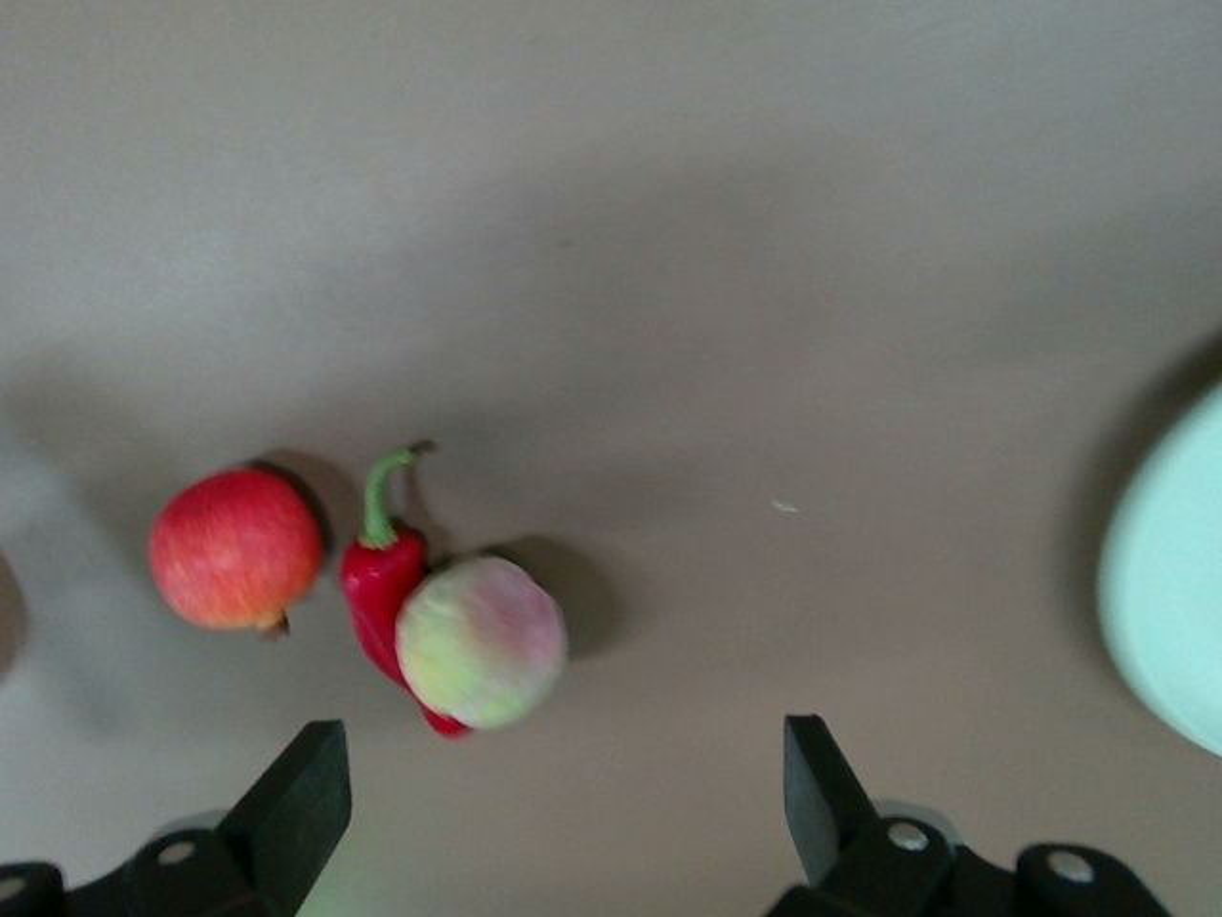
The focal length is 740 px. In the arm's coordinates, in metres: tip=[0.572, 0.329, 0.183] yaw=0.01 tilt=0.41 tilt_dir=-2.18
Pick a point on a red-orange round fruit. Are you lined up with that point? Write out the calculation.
Red-orange round fruit: at (235, 545)
Spot straight below the gripper: (688, 417)
Error right in the image ≈ -0.205 m
Error up in the image ≈ -0.059 m
Image right, in the arm's axes = (cos(yaw), sin(yaw)) = (cos(0.01), sin(0.01)) = (1.000, 0.010)
Image up, in the arm's axes = (-sin(yaw), cos(yaw)) = (-0.010, 1.000)
Move = error right × image right + error up × image up = -0.205 × (1.000, 0.010) + (-0.059) × (-0.010, 1.000) = (-0.204, -0.061) m
New position = tip + move = (0.572, 0.329) + (-0.204, -0.061) = (0.368, 0.268) m
Length of the move = √((-0.204)² + (-0.061)²) = 0.213 m
Lined up (within 0.02 m)? 0.213 ≥ 0.02, so no
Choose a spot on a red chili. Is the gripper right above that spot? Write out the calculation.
Red chili: at (384, 568)
Spot straight below the gripper: (688, 417)
Error right in the image ≈ -0.144 m
Error up in the image ≈ -0.080 m
Image right, in the arm's axes = (cos(yaw), sin(yaw)) = (cos(0.01), sin(0.01)) = (1.000, 0.010)
Image up, in the arm's axes = (-sin(yaw), cos(yaw)) = (-0.010, 1.000)
Move = error right × image right + error up × image up = -0.144 × (1.000, 0.010) + (-0.080) × (-0.010, 1.000) = (-0.143, -0.081) m
New position = tip + move = (0.572, 0.329) + (-0.143, -0.081) = (0.429, 0.248) m
Length of the move = √((-0.143)² + (-0.081)²) = 0.164 m
Lined up (within 0.02 m)? 0.164 ≥ 0.02, so no
